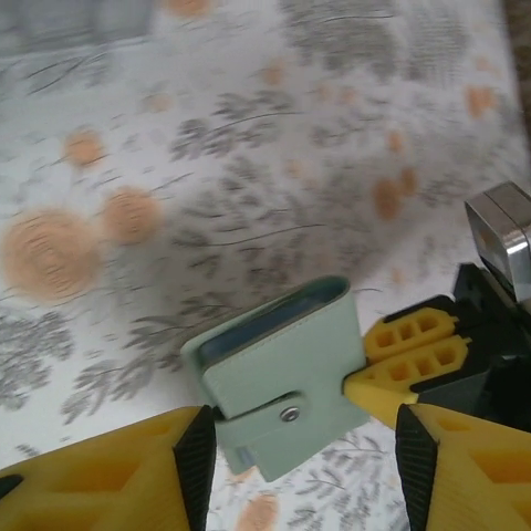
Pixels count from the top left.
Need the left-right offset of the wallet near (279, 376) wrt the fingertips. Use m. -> For the wallet near (279, 376): 0.011 meters to the left.
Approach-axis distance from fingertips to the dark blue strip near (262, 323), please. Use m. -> 0.084 meters or so.
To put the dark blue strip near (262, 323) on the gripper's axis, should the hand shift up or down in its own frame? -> In gripper coordinates, pointing straight at the dark blue strip near (262, 323) requires the gripper to move down.
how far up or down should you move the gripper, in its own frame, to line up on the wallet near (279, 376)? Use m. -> The up/down move of the end effector in its own frame that lines it up with the wallet near (279, 376) is 0.056 meters down.
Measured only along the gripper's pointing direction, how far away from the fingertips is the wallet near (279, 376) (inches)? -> 3.2 inches ahead.
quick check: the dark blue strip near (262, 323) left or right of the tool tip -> Should be left.
